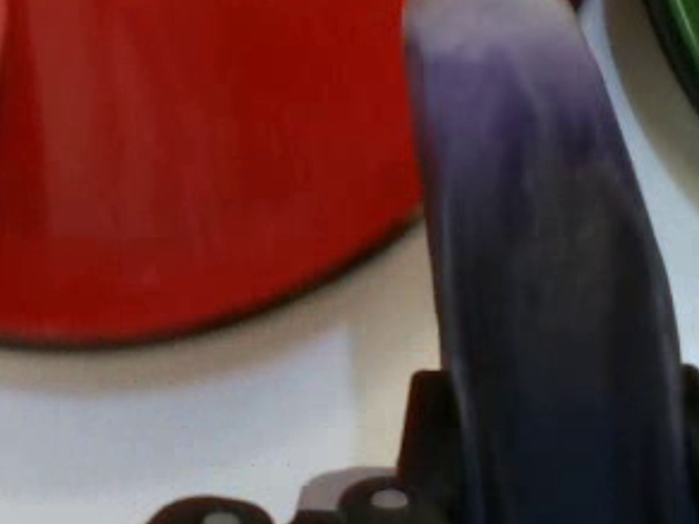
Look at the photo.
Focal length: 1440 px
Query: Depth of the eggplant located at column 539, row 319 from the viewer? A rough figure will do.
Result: It's roughly 16 cm from the lens.
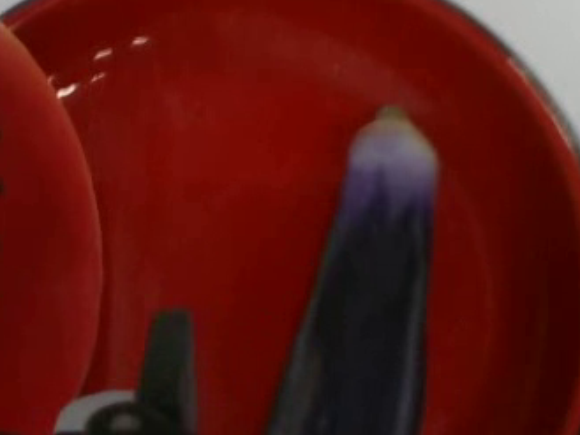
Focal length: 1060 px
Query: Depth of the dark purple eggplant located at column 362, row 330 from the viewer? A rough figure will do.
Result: It's roughly 29 cm from the lens.
